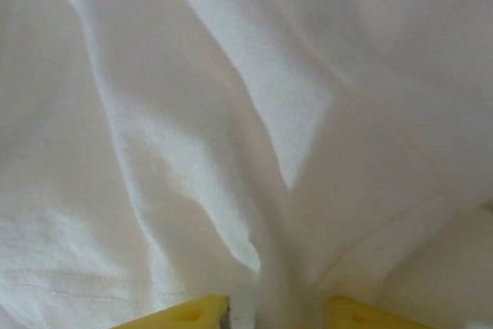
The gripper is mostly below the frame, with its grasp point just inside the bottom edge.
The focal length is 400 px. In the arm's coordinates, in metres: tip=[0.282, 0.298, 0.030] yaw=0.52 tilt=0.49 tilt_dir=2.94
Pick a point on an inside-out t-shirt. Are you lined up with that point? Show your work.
Inside-out t-shirt: pixel (356, 79)
Where the gripper would land: (278, 313)
Offset right in the image ≈ 0.015 m
Offset up in the image ≈ 0.054 m
Image right, in the arm's axes = (cos(yaw), sin(yaw)) = (cos(0.52), sin(0.52)) = (0.868, 0.497)
Image up, in the arm's axes = (-sin(yaw), cos(yaw)) = (-0.497, 0.868)
Move = offset right × image right + offset up × image up = 0.015 × (0.868, 0.497) + 0.054 × (-0.497, 0.868) = (-0.014, 0.054) m
New position = tip + move = (0.282, 0.298) + (-0.014, 0.054) = (0.268, 0.352) m
Distance to move = √((-0.014)² + 0.054²) = 0.056 m
Lined up (within 0.02 m)? 0.056 ≥ 0.02, so no
